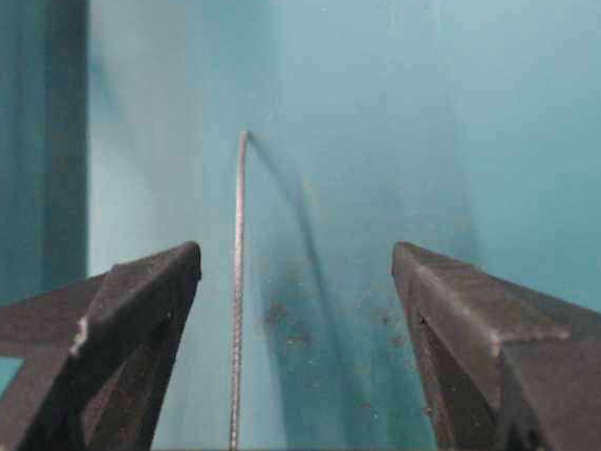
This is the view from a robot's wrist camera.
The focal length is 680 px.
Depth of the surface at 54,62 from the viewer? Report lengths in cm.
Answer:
I'd estimate 21 centimetres.
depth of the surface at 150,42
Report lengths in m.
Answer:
The depth is 0.20 metres.
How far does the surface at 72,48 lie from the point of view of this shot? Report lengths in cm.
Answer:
21 centimetres or so.
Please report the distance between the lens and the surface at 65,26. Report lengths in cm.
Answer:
It's roughly 21 centimetres from the lens.
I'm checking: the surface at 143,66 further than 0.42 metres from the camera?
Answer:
nope
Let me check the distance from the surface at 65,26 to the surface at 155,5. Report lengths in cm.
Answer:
The distance is about 3 centimetres.
